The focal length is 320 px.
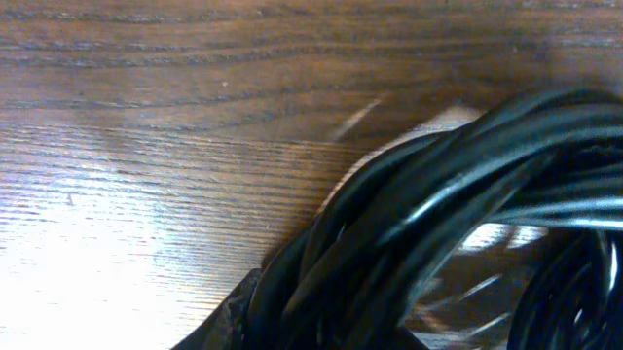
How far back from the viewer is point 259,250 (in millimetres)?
96

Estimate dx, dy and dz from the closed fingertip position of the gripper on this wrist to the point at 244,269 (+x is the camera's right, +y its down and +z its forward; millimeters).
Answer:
(-20, -4, 3)

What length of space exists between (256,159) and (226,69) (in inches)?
0.97

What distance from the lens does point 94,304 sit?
0.104m

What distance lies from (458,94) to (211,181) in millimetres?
71

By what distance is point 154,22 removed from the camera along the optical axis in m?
0.077

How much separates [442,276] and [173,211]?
8.4 centimetres

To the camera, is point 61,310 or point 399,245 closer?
point 399,245

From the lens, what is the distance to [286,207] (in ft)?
0.302

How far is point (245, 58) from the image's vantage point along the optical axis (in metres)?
0.080

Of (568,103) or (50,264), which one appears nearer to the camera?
(568,103)

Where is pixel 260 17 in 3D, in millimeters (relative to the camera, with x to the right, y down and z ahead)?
(-13, -38, 77)

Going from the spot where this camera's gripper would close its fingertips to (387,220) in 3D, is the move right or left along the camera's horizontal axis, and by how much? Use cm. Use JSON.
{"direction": "right", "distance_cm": 1.8}

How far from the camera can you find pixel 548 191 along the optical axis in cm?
7.4

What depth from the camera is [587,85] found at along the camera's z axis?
0.080 meters

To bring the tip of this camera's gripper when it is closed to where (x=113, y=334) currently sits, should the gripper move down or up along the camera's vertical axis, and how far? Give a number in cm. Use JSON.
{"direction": "down", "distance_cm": 2.1}

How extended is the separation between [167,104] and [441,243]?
77mm

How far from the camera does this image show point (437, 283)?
0.325 feet

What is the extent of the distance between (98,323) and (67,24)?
9.3 centimetres

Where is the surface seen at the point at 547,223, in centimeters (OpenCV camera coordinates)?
(5.8, 1.2, 7.7)

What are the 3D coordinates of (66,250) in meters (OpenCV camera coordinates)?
(-0.077, 0.023, 0.098)

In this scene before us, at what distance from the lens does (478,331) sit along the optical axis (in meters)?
0.105

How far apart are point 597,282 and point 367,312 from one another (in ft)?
0.224

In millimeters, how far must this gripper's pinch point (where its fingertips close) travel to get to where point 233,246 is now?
26
